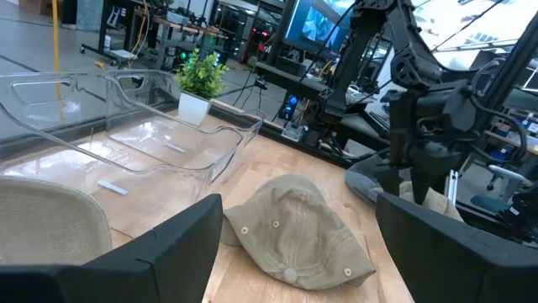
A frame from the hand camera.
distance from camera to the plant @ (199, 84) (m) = 0.637
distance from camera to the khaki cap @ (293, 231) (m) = 0.320
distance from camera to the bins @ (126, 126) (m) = 0.486
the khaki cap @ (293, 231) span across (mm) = 139
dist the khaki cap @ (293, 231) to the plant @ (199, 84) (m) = 0.450
